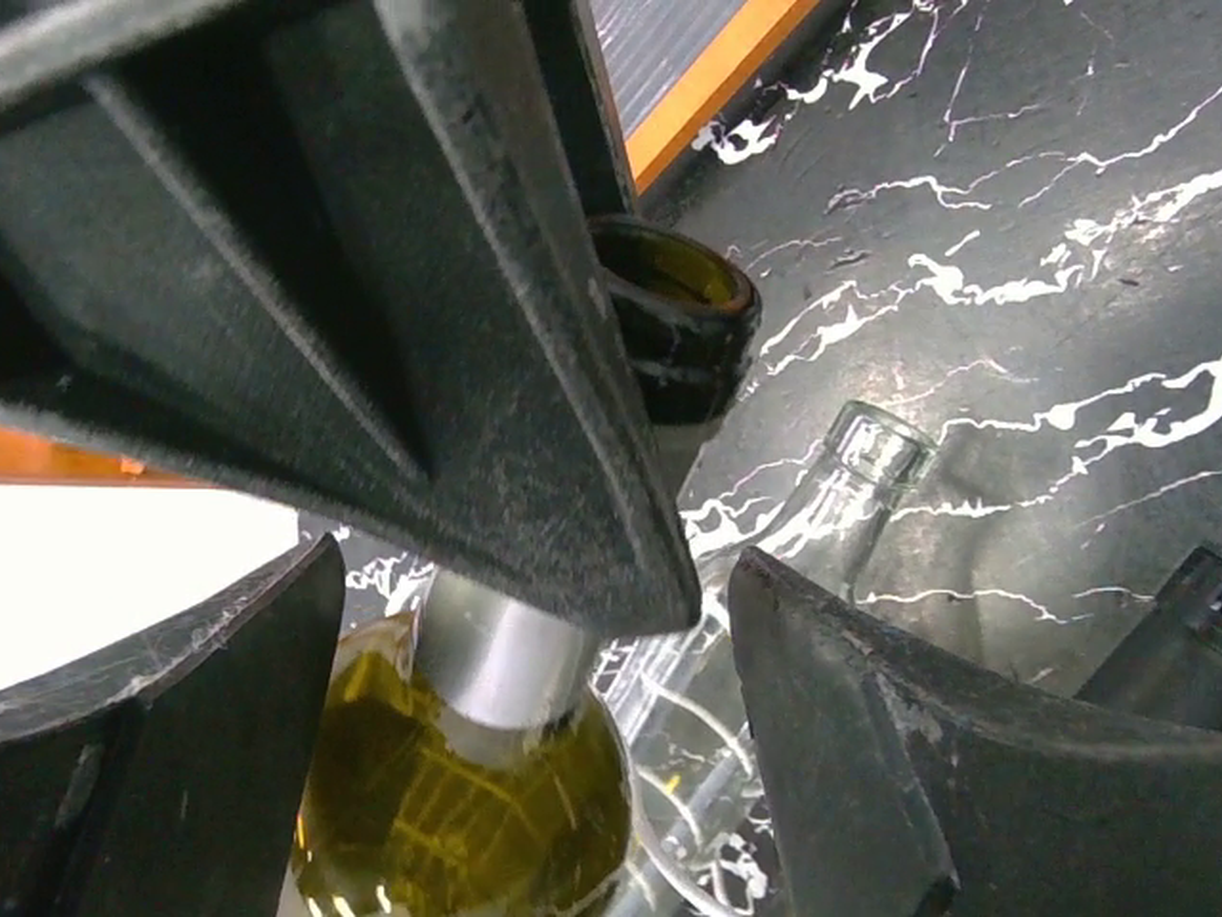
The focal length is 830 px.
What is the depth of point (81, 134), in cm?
6.5
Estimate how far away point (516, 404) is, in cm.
7.8
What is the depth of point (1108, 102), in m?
0.232
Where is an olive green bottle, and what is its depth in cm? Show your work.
Pixel: (466, 803)
Edges: (317, 744), (619, 744)
Size in the image = 619 − 317 = 302 px
Real size ≈ 4.9 cm
Depth = focal length × real size / size in the image = 830 × 4.9 / 302 = 13.5 cm
